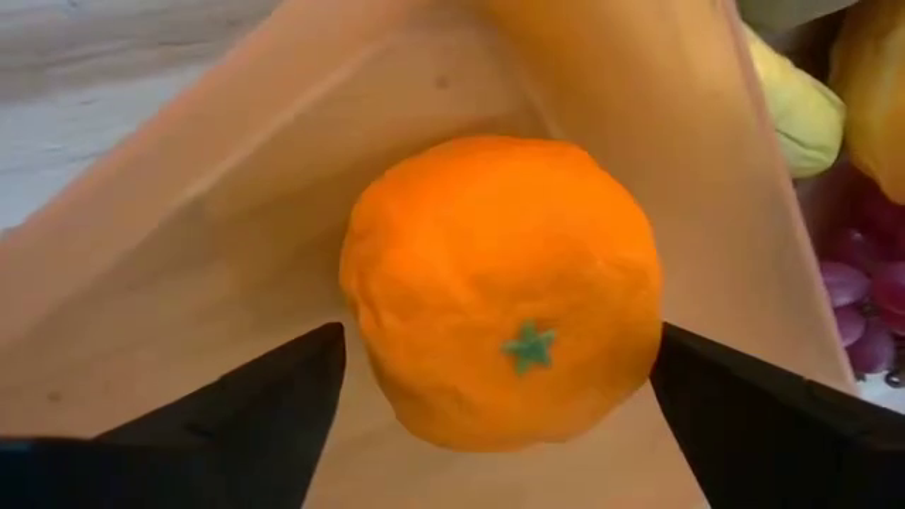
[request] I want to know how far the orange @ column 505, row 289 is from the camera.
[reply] 8.1 centimetres.
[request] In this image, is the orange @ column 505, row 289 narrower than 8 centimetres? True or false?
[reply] True.
